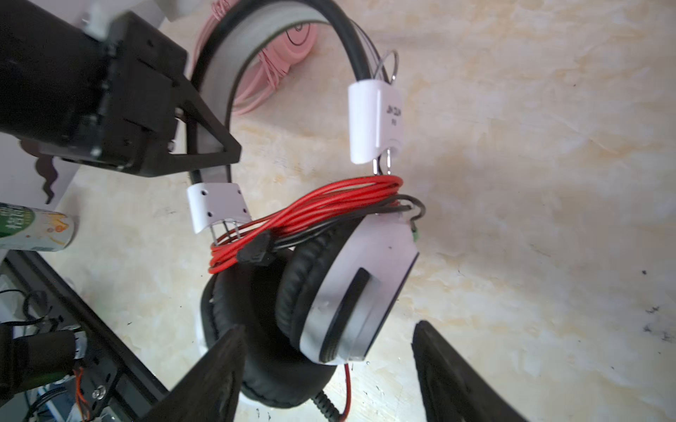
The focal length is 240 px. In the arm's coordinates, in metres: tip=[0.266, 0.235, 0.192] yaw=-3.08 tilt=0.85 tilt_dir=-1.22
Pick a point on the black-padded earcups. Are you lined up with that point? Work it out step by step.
Black-padded earcups: pixel (329, 292)
Where the gripper would land, going straight down: (334, 329)
Gap right in the image ~ 0.000 m
Gap up in the image ~ 0.015 m
Image right, in the arm's axes = (cos(yaw), sin(yaw)) = (cos(-3.08), sin(-3.08)) = (-0.998, -0.062)
Image up, in the arm's axes = (-sin(yaw), cos(yaw)) = (0.062, -0.998)
Move = gap right * image right + gap up * image up = 0.000 * (-0.998, -0.062) + 0.015 * (0.062, -0.998) = (0.001, -0.015) m
Goal = tip + move = (0.266, 0.235) + (0.001, -0.015) = (0.267, 0.220) m
Distance to move = sqrt(0.001**2 + (-0.015)**2) = 0.015 m
Lined up (within 0.02 m)? 0.015 < 0.02, so yes
